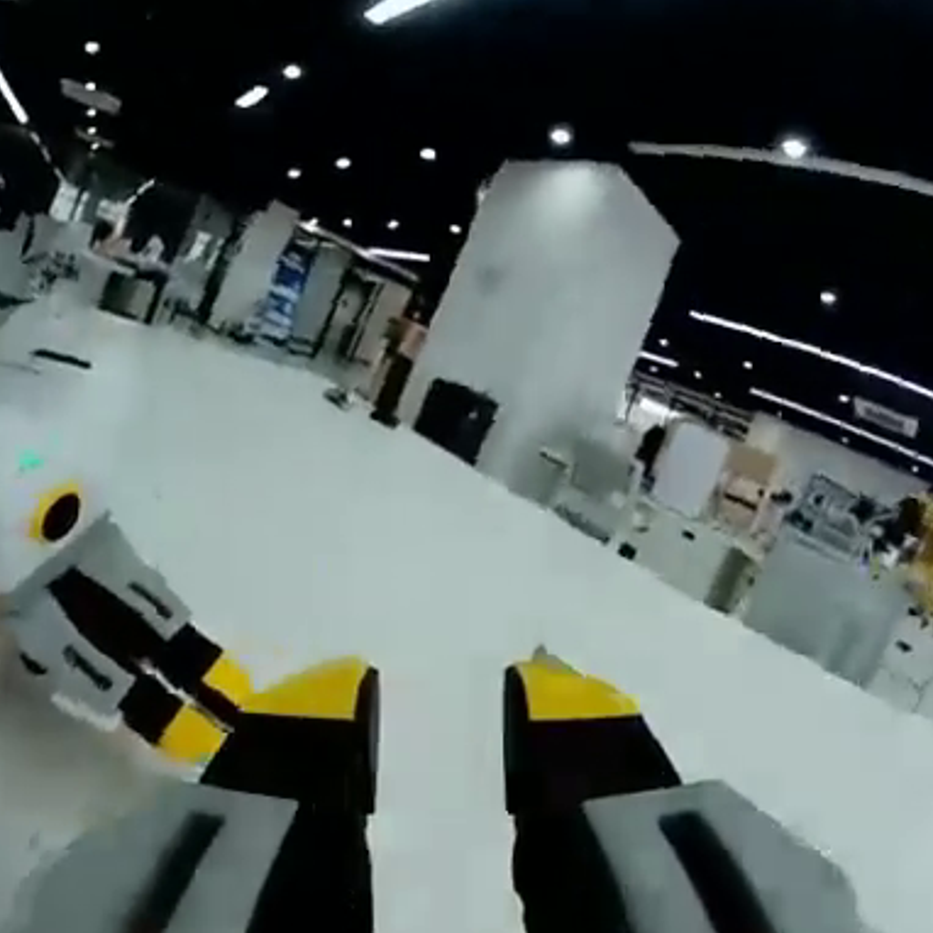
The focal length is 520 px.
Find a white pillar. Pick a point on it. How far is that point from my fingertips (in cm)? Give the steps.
Where the fingertips would meet: pixel (479, 627), depth ≈ 12.8 cm
White pillar: pixel (545, 308), depth ≈ 297.6 cm
Forward = object depth − fingertip depth = 297.6 − 12.8 = 284.8 cm
Right of the fingertips ≈ 64.0 cm
Down from the fingertips ≈ -69.5 cm
Distance = √(forward² + right² + down²) = √(284.8² + 64.0² + (-69.5)²) = 300.1 cm
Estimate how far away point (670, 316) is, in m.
5.151
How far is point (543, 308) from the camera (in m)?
2.986
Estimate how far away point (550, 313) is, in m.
2.949
